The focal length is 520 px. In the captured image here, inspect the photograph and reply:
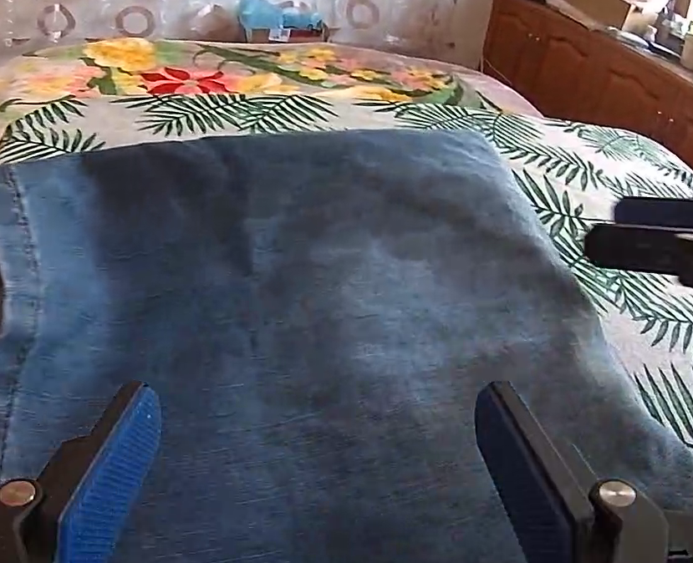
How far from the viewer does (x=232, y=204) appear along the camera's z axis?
7.87 inches

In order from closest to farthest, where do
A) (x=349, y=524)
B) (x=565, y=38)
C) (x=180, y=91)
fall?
1. (x=349, y=524)
2. (x=180, y=91)
3. (x=565, y=38)

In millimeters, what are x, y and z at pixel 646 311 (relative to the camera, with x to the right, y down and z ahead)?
(173, 19, 263)

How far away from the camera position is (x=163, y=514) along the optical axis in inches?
4.85

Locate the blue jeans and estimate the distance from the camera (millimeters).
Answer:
[313, 285], 186 millimeters

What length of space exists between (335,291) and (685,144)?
1584mm

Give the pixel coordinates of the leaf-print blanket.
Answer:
(664, 335)

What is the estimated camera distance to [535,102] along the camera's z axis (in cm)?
190.9

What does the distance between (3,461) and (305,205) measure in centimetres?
14.4

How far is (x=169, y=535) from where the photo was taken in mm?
119

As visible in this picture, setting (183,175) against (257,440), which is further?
(183,175)

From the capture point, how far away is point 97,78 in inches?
38.22

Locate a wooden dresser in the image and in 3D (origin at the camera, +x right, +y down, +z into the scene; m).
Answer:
(623, 93), at (0.946, -0.624, 1.500)

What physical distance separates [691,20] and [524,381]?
2.130 meters

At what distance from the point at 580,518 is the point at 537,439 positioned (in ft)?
0.069

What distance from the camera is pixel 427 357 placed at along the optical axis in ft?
0.574

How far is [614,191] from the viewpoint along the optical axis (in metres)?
0.380

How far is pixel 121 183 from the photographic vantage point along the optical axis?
19.3 centimetres

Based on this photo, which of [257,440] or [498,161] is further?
[498,161]

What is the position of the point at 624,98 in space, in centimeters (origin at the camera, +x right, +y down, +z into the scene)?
(94.7, -60.2, 149.7)

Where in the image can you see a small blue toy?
[280, 17]
